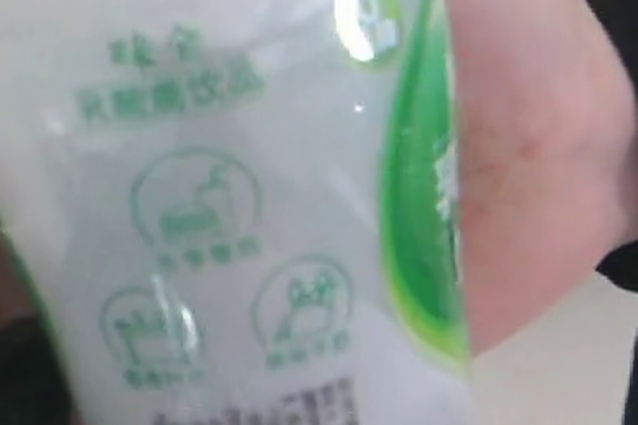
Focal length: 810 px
the bottle at (239, 221) from gripper fingertips (mm):
47
